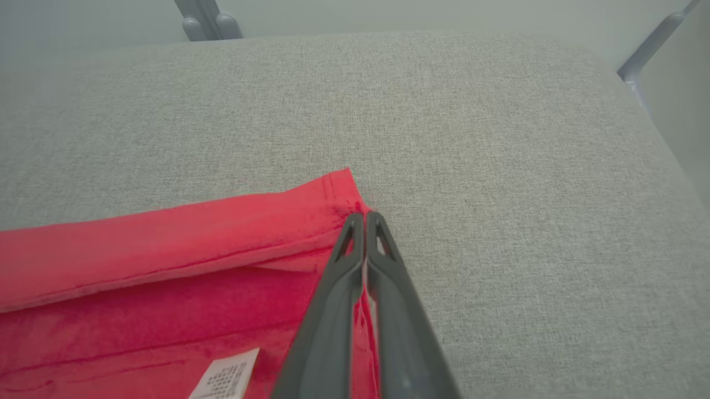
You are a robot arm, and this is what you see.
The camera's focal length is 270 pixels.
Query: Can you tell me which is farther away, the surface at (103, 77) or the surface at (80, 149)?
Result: the surface at (103, 77)
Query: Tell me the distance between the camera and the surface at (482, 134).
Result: about 22.2cm
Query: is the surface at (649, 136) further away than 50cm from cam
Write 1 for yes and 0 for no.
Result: 0
